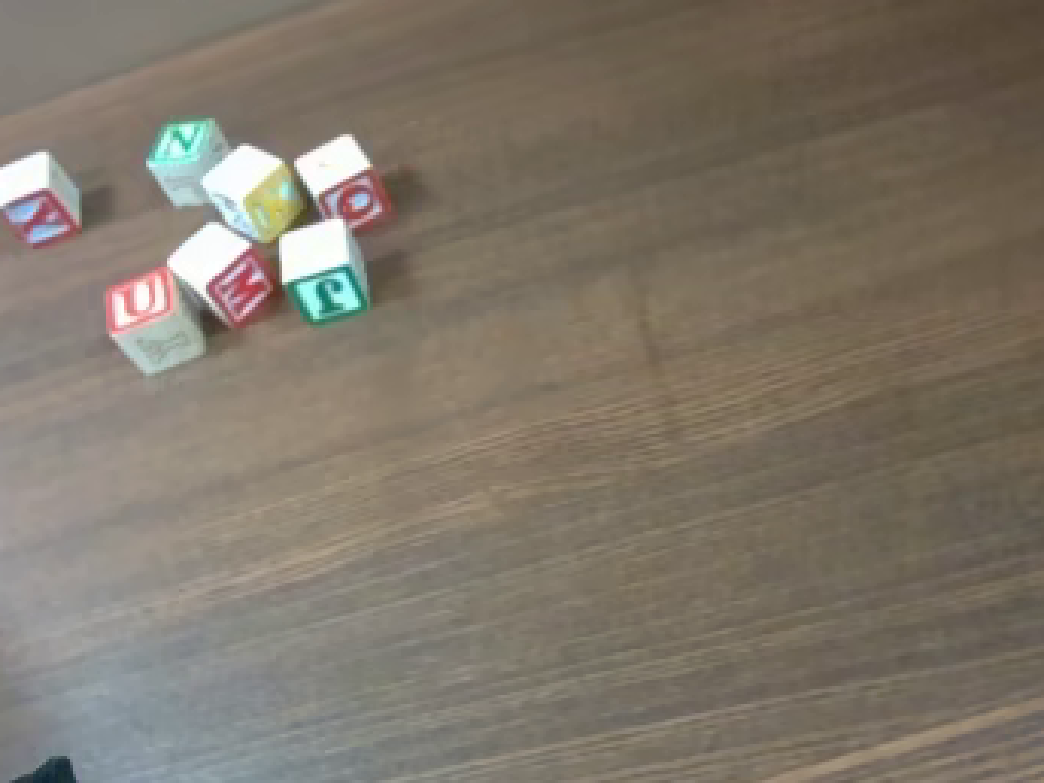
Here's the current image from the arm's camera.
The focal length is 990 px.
Please work out how wide the teal-printed wooden letter cube at pixel (x=320, y=256) is.
Answer: roughly 34mm
